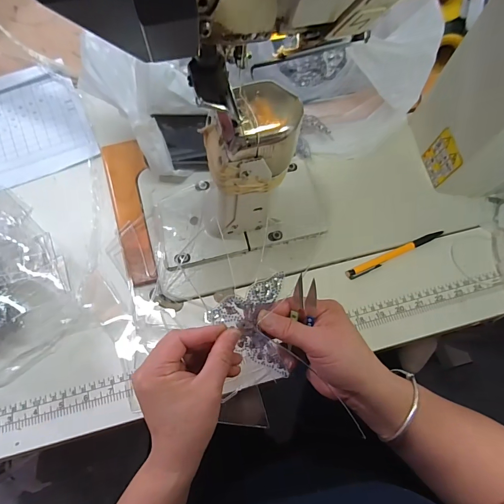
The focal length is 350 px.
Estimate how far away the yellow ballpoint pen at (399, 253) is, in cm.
43.1
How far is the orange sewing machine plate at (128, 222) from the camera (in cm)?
42.9
